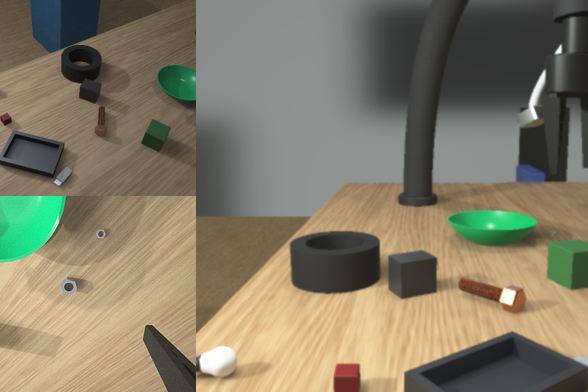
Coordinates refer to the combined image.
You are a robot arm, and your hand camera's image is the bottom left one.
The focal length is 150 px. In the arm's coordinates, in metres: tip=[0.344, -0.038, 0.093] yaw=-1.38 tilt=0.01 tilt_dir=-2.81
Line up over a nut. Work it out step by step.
Nut: at (67, 289)
Going straight down, the gripper lands at: (72, 270)
Error right in the image: about -0.008 m
Error up in the image: about -0.025 m
Image right, in the arm's axes = (cos(yaw), sin(yaw)) = (cos(-1.38), sin(-1.38)) = (0.190, -0.982)
Image up, in the arm's axes = (-sin(yaw), cos(yaw)) = (0.982, 0.190)
Move = error right * image right + error up * image up = -0.008 * (0.190, -0.982) + (-0.025) * (0.982, 0.190) = (-0.026, 0.003) m
Target = tip + move = (0.344, -0.038) + (-0.026, 0.003) = (0.318, -0.035) m
Length of the move = sqrt((-0.026)^2 + 0.003^2) = 0.026 m
Lined up before moving (within 0.02 m)? 0.026 >= 0.02, so no
